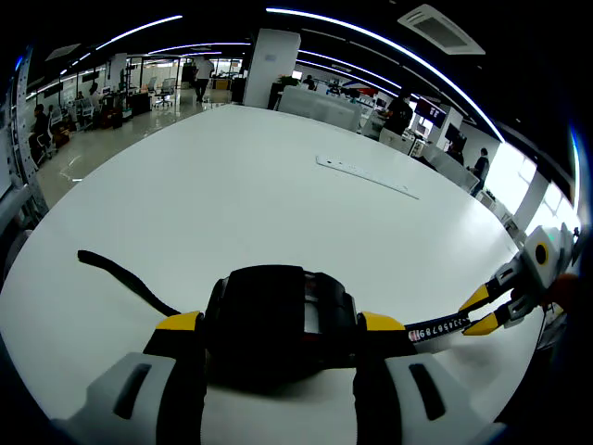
Given the spot at pixel (351, 83) and the spot at pixel (199, 305), return the one closer to the camera. Reply in plain English.
Comparing the spot at pixel (351, 83) and the spot at pixel (199, 305), the smaller distance from the camera belongs to the spot at pixel (199, 305).

How much more remote from the camera is the spot at pixel (347, 204) than the spot at pixel (257, 231)? Reply in plain English.
The spot at pixel (347, 204) is more remote from the camera than the spot at pixel (257, 231) by 9.3cm.

The spot at pixel (356, 318) — depth? Reply in plain English.
Seen from the camera, the spot at pixel (356, 318) lies at a depth of 9.2cm.

